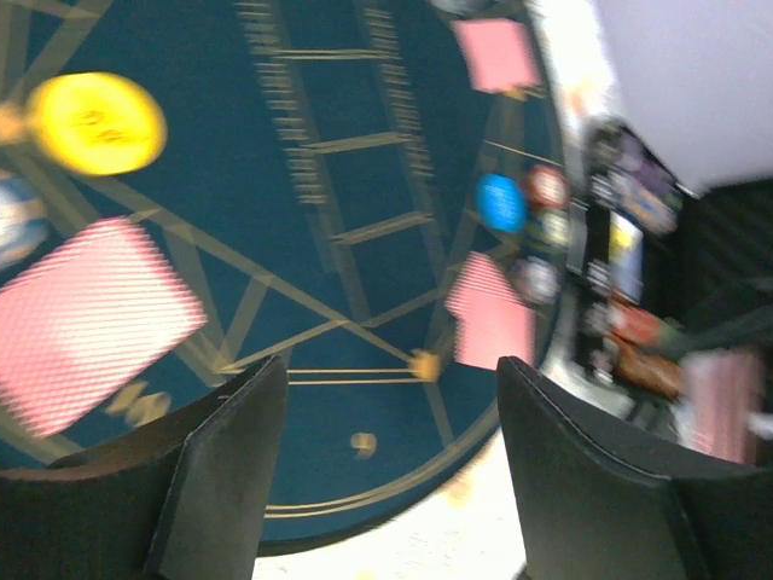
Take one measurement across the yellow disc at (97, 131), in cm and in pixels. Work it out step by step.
Actual size: about 5.4 cm
Edges: (97, 71), (97, 175)
Size in the image = 175 - 71 = 104 px
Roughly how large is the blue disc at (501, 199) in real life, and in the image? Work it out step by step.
Actual size: about 5.1 cm
Edges: (501, 175), (501, 231)
Size in the image = 231 - 175 = 56 px
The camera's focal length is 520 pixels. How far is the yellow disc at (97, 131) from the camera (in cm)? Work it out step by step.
Distance = focal length * actual size / size in the image = 520 * 5.4 / 104 = 27.0 cm
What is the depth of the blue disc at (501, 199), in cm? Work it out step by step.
Distance = focal length * actual size / size in the image = 520 * 5.1 / 56 = 47.4 cm
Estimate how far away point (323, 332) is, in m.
0.339
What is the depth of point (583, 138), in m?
0.593
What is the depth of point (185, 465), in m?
0.078
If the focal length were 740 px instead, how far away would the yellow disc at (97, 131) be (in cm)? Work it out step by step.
Distance = focal length * actual size / size in the image = 740 * 5.4 / 104 = 38.4 cm
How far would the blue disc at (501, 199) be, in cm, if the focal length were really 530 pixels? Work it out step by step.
Distance = focal length * actual size / size in the image = 530 * 5.1 / 56 = 48.3 cm
